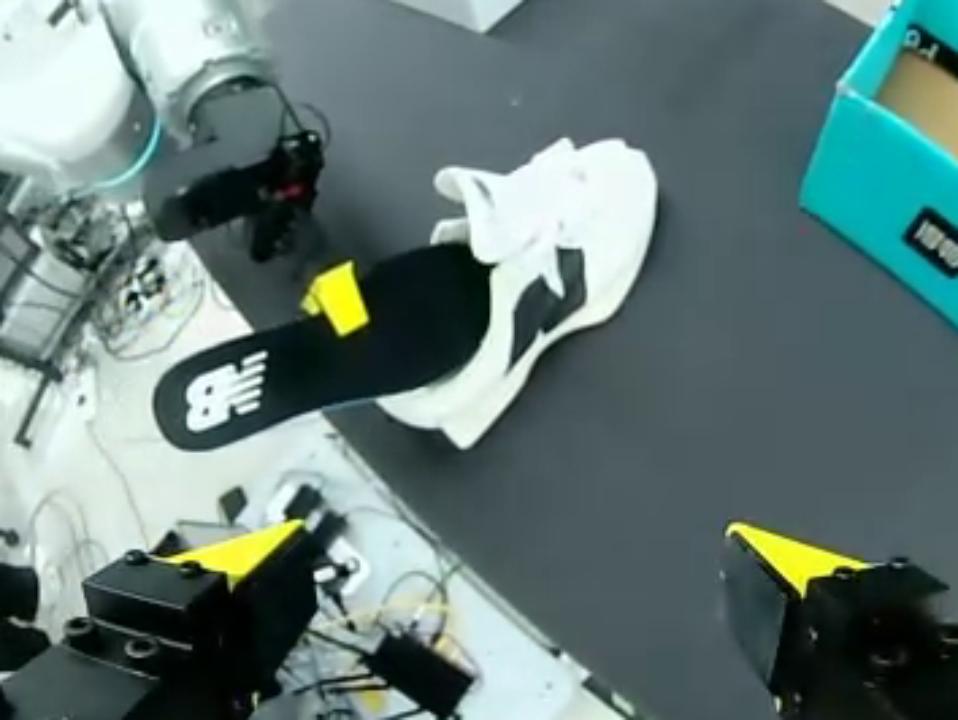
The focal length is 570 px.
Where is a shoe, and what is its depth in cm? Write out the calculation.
Location: (561, 228)
Edge pixels: (488, 429), (561, 140)
Apparent span = √((561 − 488)² + (429 − 140)²) = 298 px
Actual span ≈ 22.8 cm
Distance = focal length × actual span ÷ apparent span = 570 × 22.8 ÷ 298 = 43.6 cm
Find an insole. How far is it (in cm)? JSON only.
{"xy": [225, 396], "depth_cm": 29.8}
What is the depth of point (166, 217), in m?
0.294
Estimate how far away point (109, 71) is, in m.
0.312
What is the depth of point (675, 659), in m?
0.370
